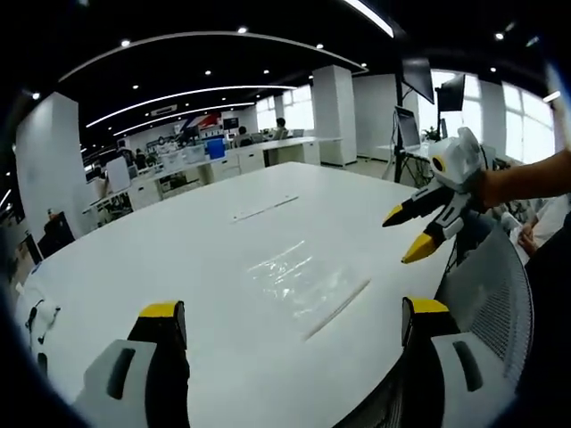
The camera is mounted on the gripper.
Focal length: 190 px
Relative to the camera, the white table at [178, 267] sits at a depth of 15.8 inches.
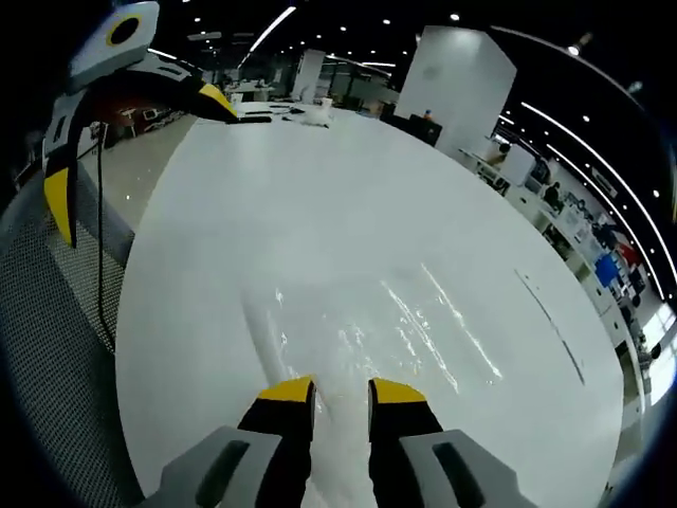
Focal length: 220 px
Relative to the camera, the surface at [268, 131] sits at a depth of 20.9 inches.
